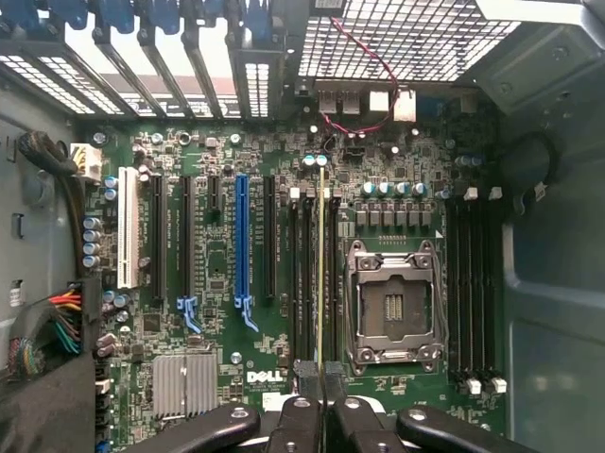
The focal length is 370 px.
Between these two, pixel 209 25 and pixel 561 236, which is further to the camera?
pixel 561 236

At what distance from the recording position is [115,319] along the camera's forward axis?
27.3 centimetres

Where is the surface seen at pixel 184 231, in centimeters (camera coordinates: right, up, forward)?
(-8.5, -0.1, 27.2)

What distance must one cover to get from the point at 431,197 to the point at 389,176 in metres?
0.038

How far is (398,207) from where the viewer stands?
294 mm

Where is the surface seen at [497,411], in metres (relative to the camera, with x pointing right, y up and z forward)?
(0.158, -0.147, 0.297)

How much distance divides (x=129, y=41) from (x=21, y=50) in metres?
0.053

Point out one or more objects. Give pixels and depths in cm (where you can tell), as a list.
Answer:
- ram (321, 264)
- CPU socket (393, 306): 28.9 cm

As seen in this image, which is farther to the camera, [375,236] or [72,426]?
[375,236]

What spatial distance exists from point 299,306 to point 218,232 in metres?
0.083

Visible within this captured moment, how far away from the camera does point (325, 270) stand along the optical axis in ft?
0.936

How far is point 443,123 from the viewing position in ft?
0.989

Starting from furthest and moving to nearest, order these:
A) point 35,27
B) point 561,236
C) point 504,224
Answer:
point 504,224
point 561,236
point 35,27

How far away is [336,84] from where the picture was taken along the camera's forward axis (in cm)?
26.4

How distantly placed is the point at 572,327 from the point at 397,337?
0.373 feet

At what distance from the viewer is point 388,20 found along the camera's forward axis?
188mm

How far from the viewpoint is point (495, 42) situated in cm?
21.0

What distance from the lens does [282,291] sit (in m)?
0.285
